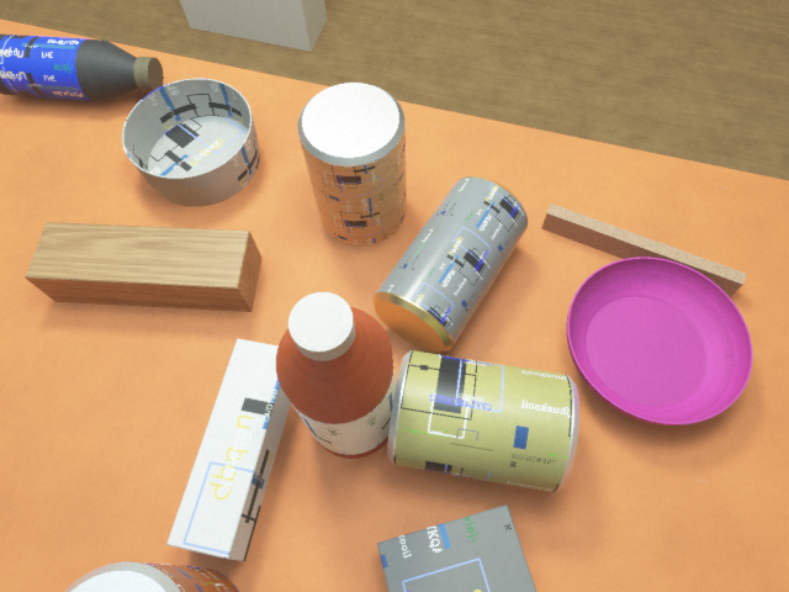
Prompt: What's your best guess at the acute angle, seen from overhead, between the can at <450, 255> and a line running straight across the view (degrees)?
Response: 57

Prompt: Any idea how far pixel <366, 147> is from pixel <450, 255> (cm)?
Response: 9.2

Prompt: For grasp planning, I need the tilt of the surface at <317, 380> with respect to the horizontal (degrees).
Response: 60

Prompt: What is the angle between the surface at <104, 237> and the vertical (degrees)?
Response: 90

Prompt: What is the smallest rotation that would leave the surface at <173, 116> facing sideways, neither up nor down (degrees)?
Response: 7

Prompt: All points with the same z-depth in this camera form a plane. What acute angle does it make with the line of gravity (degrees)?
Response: 64

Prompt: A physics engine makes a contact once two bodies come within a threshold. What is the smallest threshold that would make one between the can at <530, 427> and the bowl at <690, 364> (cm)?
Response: 1.3

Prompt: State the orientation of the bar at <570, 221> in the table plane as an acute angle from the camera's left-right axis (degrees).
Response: 26

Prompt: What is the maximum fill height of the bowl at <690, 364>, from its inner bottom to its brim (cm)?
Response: 2.7

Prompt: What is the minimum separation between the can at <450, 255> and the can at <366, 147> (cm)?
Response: 2.7

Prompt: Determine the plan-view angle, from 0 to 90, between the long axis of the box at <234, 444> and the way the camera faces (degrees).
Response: 15

